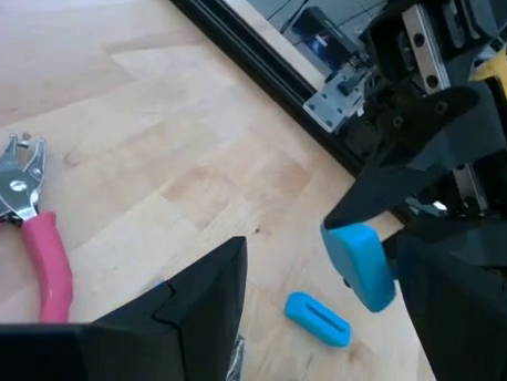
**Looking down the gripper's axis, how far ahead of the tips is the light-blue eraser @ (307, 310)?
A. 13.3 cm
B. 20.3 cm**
A

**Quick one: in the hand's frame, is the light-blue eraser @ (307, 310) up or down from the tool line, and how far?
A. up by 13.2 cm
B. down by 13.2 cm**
B

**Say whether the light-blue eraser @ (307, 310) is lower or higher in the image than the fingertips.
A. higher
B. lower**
B

